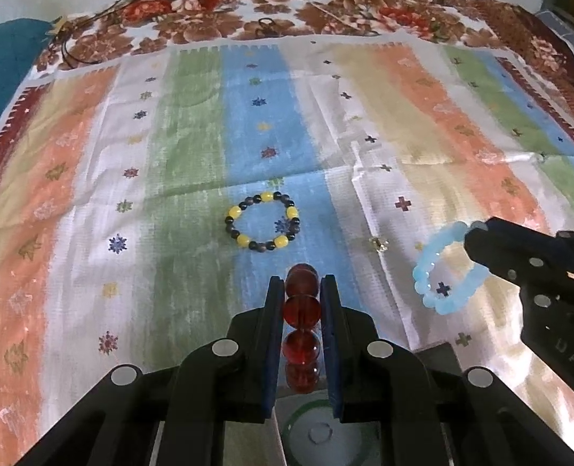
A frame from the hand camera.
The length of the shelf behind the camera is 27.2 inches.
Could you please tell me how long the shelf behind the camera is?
The shelf behind the camera is 27.2 inches long.

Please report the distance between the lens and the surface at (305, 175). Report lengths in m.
0.393

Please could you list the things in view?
A black gripper, dark red beads, a yellow and black beaded loop, a light blue beaded loop, a small gold-coloured item, a patterned cloth and part of a black device on the right.

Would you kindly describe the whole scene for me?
The view looks down on a cloth with pastel stripes, small dark speckles and a floral border. A black gripper at the bottom has a string of dark red beads at its tips, and a yellow and black beaded loop, a light blue beaded loop and a tiny gold-coloured item lie on the cloth. Part of a black device with round joints shows on the right side.

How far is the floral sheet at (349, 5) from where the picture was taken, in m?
0.694

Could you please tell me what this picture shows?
A black gripper is holding a string of dark red beads above a patterned cloth, with a yellow and black beaded loop and a light blue beaded loop nearby.

